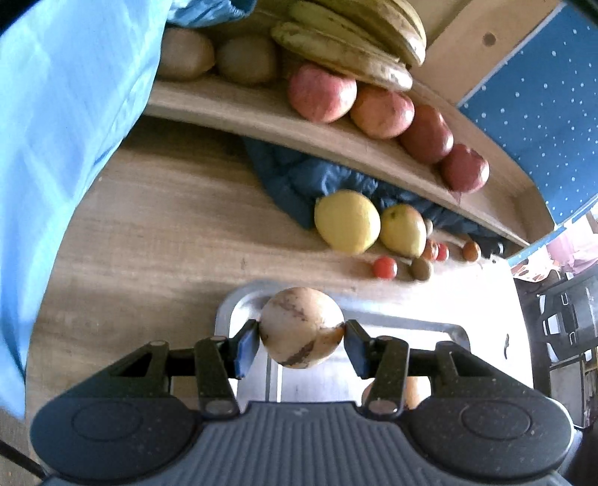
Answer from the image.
the depth at the metal tray at pixel (411,325) in metres?
Roughly 0.267 m
the depth at the spot at pixel (315,282) in metres?
Roughly 0.248 m
the depth at the spot at pixel (349,383) in metres?
Roughly 0.219 m
the depth at the spot at pixel (264,146) in metres?
Roughly 0.243 m
the depth at the spot at pixel (538,303) in metres?
Roughly 1.405 m
the depth at the spot at pixel (310,130) in metres?
Roughly 0.233 m
the camera and the spot at pixel (308,159) more than 0.6 m apart?
No
What's the distance from my viewpoint to the spot at pixel (157,336) in metres?
Roughly 0.171 m
